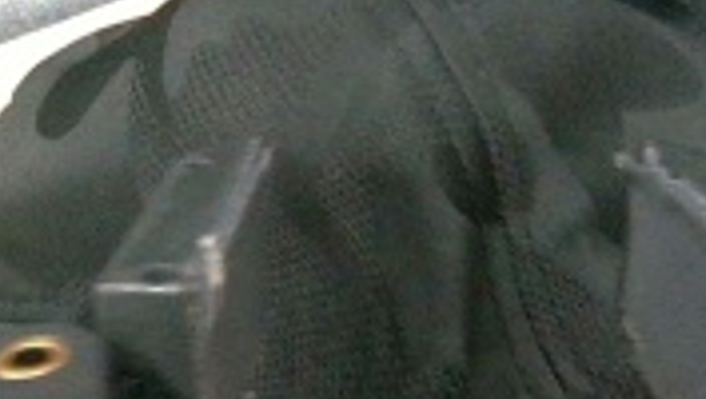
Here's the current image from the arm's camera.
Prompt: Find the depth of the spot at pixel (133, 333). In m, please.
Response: 0.073 meters

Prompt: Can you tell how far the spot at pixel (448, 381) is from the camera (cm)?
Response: 12.7 centimeters

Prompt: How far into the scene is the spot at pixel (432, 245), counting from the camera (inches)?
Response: 5.0 inches

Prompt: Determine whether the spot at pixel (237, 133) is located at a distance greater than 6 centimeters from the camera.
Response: Yes

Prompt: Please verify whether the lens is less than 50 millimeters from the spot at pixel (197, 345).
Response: No

